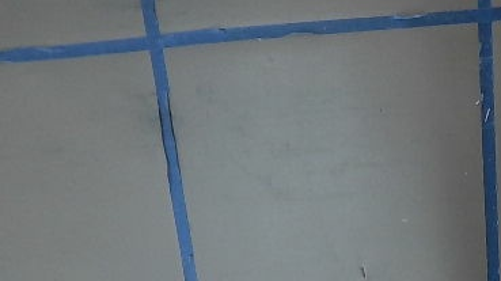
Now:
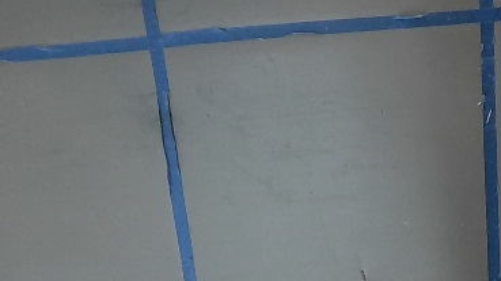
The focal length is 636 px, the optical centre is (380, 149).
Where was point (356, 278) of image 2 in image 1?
[356, 277]
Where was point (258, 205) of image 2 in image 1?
[258, 204]
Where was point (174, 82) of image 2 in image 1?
[174, 81]
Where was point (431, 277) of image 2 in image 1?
[430, 275]
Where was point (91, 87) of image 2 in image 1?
[91, 87]
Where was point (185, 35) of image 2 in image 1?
[185, 35]
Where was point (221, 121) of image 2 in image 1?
[221, 120]
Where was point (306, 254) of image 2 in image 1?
[306, 252]
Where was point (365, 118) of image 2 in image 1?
[365, 117]
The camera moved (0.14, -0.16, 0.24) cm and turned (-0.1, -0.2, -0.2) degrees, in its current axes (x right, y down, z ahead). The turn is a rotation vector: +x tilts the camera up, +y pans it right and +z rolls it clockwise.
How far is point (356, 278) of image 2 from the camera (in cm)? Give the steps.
Match in image 1: (356, 277)
Lens distortion: small
Corrected for the turn = (356, 277) rotated by (0.1, 0.2, 0.2) degrees = (358, 276)
Shift in x = 358 - 356 = 2 px, too small to triangulate
Estimated depth ~ 49.6 cm
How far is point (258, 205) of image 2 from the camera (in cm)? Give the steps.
Match in image 1: (258, 204)
Lens distortion: small
Corrected for the turn = (258, 204) rotated by (0.1, 0.2, 0.2) degrees = (260, 202)
Shift in y = 202 - 205 = -3 px, too small to triangulate
Estimated depth ~ 48.3 cm
